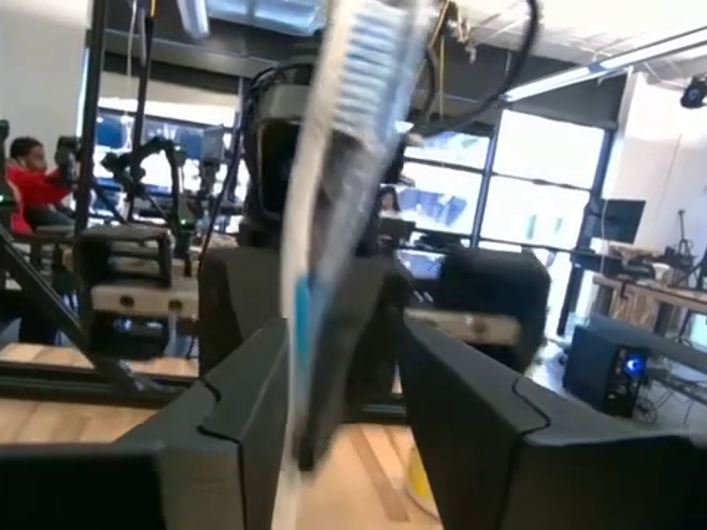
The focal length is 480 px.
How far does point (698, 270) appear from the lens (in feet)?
11.618

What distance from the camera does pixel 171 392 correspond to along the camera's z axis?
0.610 metres

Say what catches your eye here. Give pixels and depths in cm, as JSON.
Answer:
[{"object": "table", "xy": [30, 423], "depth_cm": 51.3}]

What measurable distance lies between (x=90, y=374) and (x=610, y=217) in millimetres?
4081

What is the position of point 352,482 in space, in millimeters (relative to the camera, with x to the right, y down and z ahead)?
(-2, 240, 534)

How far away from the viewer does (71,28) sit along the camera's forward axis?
302.9cm

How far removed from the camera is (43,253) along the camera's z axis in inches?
60.05

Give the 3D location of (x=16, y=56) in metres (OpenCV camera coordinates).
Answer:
(-2.265, -1.406, 2.980)

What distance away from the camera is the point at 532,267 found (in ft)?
0.706

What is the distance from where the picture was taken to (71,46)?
3.042 metres

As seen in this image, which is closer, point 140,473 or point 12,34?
point 140,473

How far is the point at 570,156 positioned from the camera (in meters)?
4.780

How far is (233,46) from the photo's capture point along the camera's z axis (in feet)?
12.457

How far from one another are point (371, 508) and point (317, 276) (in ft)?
1.462

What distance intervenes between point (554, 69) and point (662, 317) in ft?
7.424

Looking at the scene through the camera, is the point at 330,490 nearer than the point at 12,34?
Yes

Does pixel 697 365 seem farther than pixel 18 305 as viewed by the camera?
Yes

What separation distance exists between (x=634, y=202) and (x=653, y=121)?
1210 millimetres
